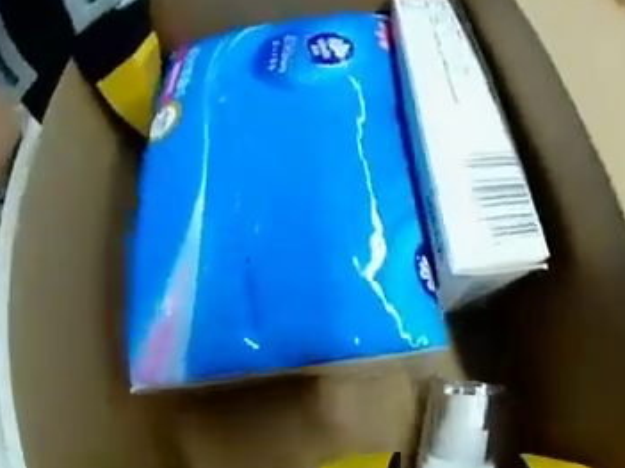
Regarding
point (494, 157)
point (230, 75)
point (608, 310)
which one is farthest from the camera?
point (230, 75)

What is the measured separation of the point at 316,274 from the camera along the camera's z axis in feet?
0.322

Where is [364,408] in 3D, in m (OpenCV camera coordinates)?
(0.017, 0.067, 0.134)

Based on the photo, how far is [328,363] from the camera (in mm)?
92

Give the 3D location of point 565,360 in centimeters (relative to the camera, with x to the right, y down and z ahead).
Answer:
(7.0, 3.6, 8.4)

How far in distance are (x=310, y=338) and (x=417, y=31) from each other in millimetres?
109

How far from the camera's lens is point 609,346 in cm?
6.6

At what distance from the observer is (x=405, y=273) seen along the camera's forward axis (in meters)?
0.097

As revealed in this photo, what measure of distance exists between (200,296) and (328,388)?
0.226 feet

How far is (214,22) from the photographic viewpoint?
0.451 ft

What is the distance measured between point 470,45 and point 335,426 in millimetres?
151

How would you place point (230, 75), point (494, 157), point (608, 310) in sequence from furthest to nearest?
point (230, 75), point (494, 157), point (608, 310)

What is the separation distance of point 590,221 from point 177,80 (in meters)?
0.148

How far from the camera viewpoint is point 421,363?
0.136 meters

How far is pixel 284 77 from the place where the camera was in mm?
124

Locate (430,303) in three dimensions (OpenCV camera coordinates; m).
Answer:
(0.031, 0.018, 0.094)

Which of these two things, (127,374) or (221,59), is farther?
(221,59)

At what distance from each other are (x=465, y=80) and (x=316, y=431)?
138 mm

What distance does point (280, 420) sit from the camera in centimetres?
13.7

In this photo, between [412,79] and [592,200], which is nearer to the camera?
[592,200]

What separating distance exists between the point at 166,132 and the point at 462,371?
0.468ft

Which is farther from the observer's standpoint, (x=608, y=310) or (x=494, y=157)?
(x=494, y=157)

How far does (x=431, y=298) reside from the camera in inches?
3.73
